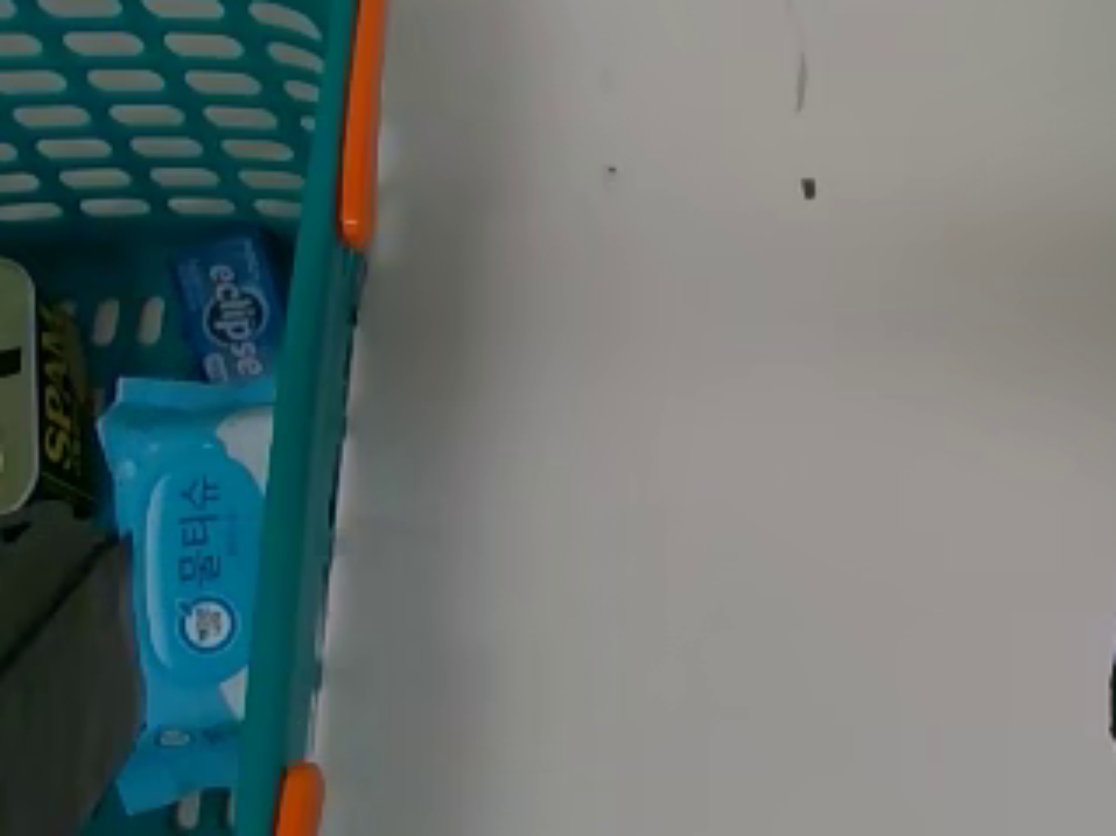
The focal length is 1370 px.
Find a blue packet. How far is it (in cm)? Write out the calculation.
Pixel: (187, 445)
Opposite edges: (185, 383), (185, 792)
Apparent size = 792 - 383 = 409 px
Physical size: about 14.1 cm
Distance from the camera = focal length * physical size / apparent size = 1370 * 14.1 / 409 = 47.2 cm
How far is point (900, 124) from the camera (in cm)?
40.4
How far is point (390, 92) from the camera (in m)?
0.41
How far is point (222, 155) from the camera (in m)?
0.49
